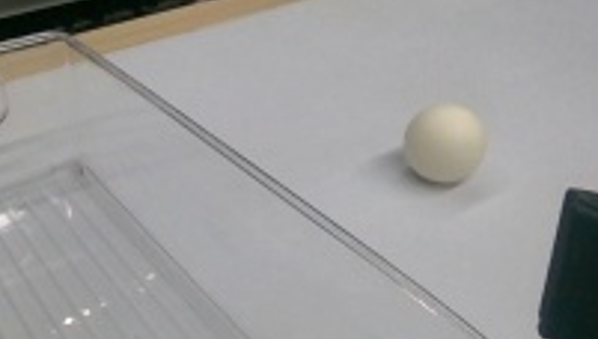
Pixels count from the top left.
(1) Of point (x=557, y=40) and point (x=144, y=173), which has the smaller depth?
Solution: point (x=144, y=173)
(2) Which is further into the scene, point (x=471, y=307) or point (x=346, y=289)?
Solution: point (x=471, y=307)
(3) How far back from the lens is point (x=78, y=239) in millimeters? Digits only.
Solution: 296
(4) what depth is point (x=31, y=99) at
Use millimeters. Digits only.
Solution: 337
